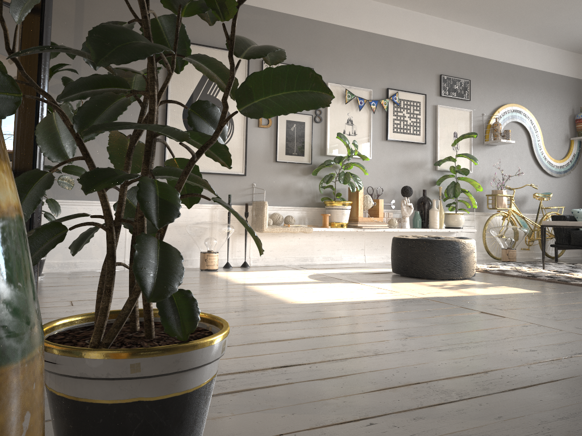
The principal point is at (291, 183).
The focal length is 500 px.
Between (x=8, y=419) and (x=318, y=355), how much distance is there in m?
1.65

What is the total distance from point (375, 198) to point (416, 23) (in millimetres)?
2221

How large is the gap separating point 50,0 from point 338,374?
4.66ft

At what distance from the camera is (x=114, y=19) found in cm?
448

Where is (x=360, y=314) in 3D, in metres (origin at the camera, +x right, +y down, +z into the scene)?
(0.36, 0.68, 2.62)

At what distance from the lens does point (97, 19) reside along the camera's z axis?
4.41 metres

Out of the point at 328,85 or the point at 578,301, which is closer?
the point at 578,301

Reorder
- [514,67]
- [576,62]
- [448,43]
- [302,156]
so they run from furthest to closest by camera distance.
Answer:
[576,62] > [514,67] > [448,43] > [302,156]

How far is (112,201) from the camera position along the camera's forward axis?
4.40 m

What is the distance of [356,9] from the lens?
224 inches

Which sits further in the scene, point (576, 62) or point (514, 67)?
point (576, 62)

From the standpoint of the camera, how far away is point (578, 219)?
6.18m

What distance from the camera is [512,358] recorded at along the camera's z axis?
6.08 ft

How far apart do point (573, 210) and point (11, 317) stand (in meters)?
7.01

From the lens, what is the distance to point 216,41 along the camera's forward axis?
4907mm

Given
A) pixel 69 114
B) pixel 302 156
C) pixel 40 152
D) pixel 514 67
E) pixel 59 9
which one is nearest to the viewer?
pixel 69 114

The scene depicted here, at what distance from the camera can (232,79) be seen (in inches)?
39.4

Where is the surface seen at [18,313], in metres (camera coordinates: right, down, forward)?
(-0.17, 0.08, 0.32)

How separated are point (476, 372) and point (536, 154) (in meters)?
5.99

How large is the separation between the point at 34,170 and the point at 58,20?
3832 mm

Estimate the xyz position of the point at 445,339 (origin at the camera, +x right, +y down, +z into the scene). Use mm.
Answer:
(656, 665, 2139)

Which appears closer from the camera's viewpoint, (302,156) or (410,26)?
(302,156)

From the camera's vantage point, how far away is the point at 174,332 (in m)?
0.86
